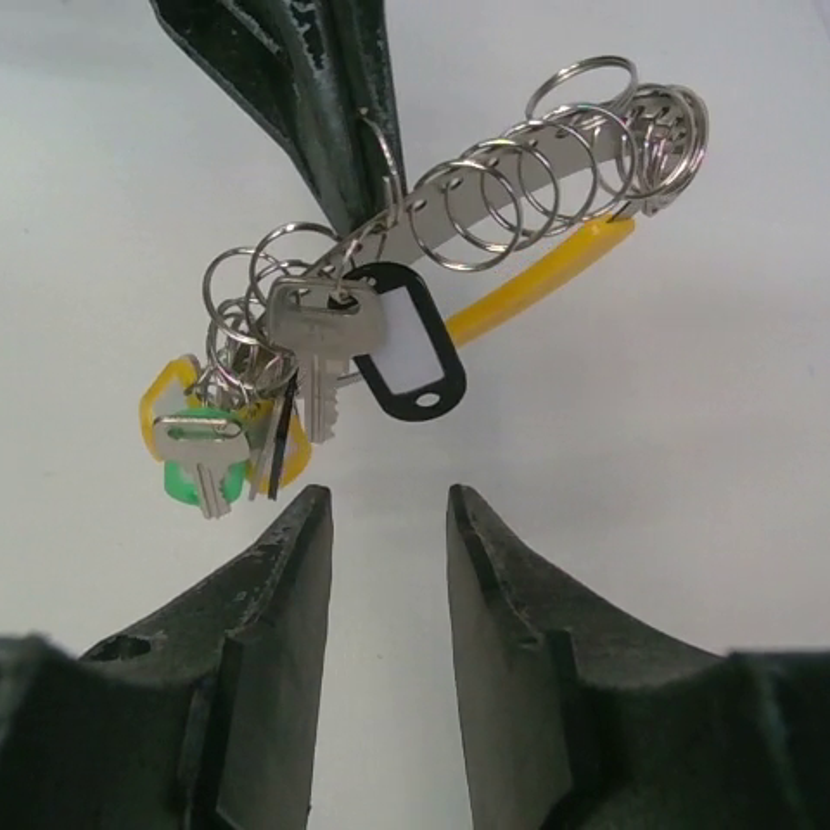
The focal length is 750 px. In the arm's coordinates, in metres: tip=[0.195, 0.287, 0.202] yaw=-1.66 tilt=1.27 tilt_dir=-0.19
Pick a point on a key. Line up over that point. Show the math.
Key: at (312, 351)
Spot straight below the gripper: (246, 609)
Offset right in the image ≈ -0.016 m, after correcting for the viewing angle (in raw pixels, the point is right of the landing spot)
Offset up in the image ≈ 0.033 m
Image right, in the arm's axes = (cos(yaw), sin(yaw)) = (cos(-1.66), sin(-1.66)) = (-0.089, -0.996)
Image up, in the arm's axes = (-sin(yaw), cos(yaw)) = (0.996, -0.089)
Move = offset right * image right + offset up * image up = -0.016 * (-0.089, -0.996) + 0.033 * (0.996, -0.089) = (0.034, 0.013) m
New position = tip + move = (0.195, 0.287) + (0.034, 0.013) = (0.229, 0.300) m
Length of the move = sqrt(0.034^2 + 0.013^2) = 0.036 m
Lined up before moving (within 0.02 m)? 0.036 >= 0.02, so no
